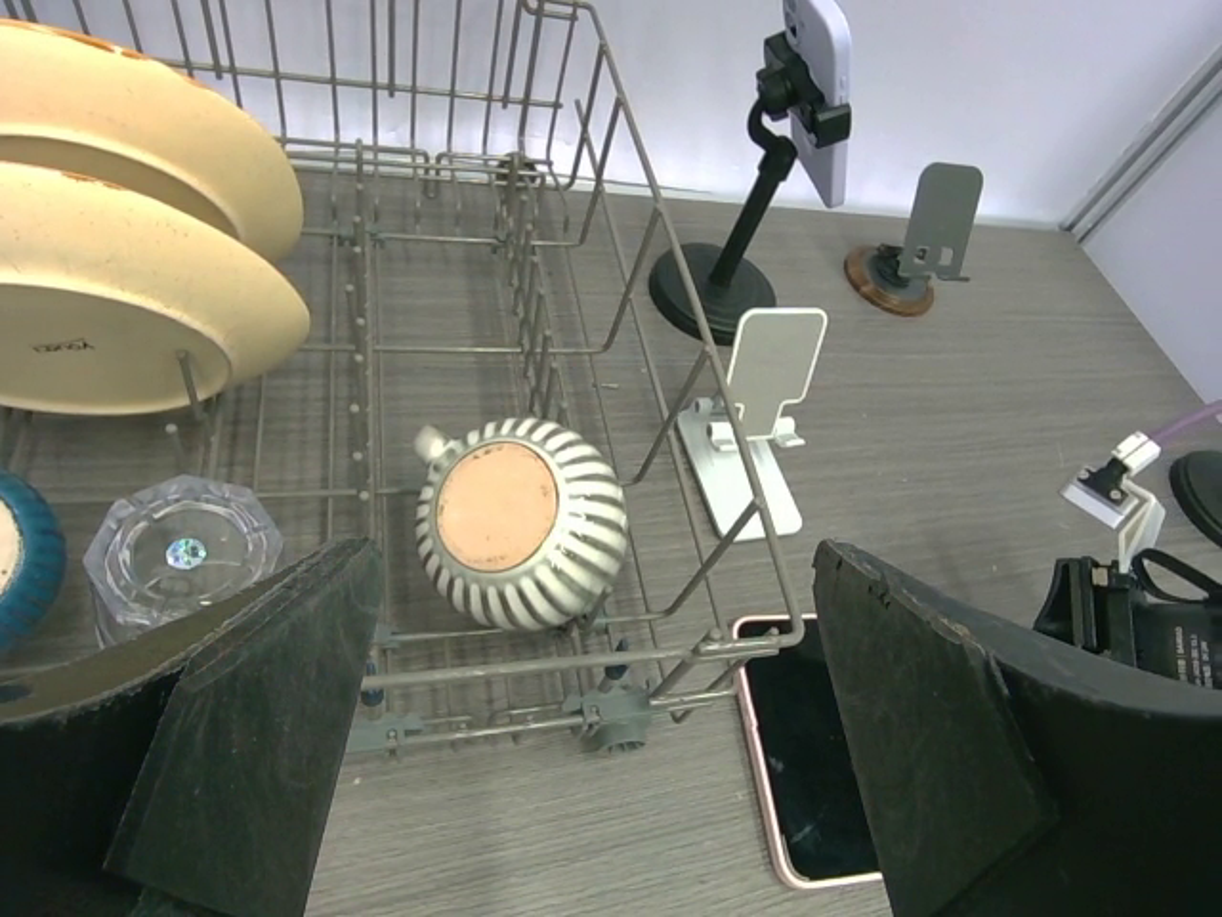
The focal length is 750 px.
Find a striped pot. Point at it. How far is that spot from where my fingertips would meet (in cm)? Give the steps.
Where the fingertips would meet: at (595, 554), depth ~ 14.9 cm
Striped pot: at (520, 511), depth ~ 32.6 cm
Forward = object depth - fingertip depth = 32.6 - 14.9 = 17.7 cm
Right of the fingertips ~ -3.7 cm
Down from the fingertips ~ 0.3 cm
Total distance = sqrt(forward**2 + right**2 + down**2) = sqrt(17.7**2 + (-3.7)**2 + 0.3**2) = 18.1 cm
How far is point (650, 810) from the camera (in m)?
0.40
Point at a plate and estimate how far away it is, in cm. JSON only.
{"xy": [90, 106], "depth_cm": 31.0}
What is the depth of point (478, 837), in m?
0.37
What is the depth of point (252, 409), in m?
0.47
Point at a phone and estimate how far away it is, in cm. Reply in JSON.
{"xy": [821, 845], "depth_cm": 39.7}
